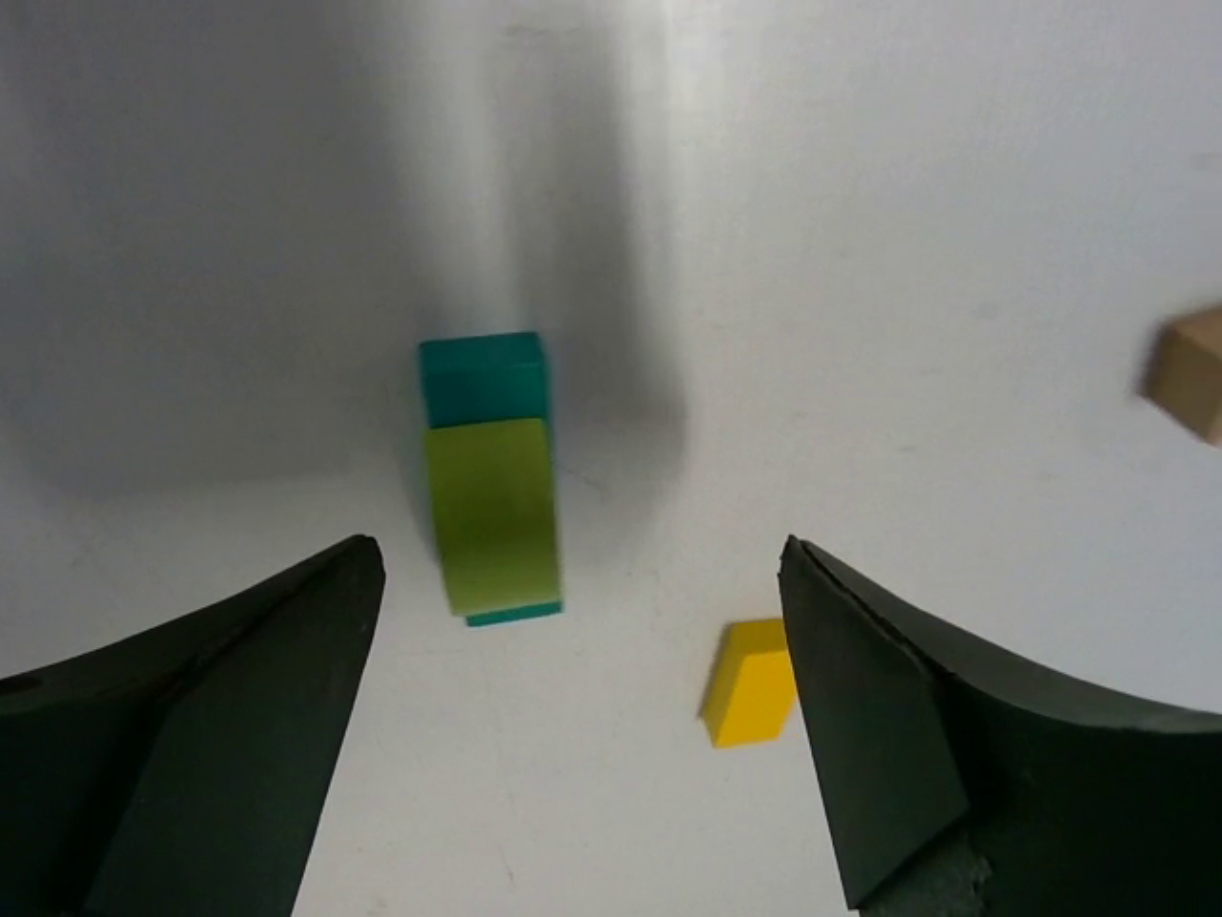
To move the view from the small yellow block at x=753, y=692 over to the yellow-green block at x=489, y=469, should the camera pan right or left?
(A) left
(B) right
(A) left
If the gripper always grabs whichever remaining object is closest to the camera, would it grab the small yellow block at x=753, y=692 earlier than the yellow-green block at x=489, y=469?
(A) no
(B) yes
(A) no
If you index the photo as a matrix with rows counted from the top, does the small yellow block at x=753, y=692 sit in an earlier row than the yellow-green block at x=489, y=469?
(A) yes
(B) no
(B) no
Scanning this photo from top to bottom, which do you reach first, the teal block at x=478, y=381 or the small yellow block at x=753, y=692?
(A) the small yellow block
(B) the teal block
(B) the teal block
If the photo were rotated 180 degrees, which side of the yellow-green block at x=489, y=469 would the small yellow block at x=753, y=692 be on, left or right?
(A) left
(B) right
(A) left
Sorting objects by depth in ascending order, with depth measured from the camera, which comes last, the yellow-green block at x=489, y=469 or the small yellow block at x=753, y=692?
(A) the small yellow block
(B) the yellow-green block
(A) the small yellow block
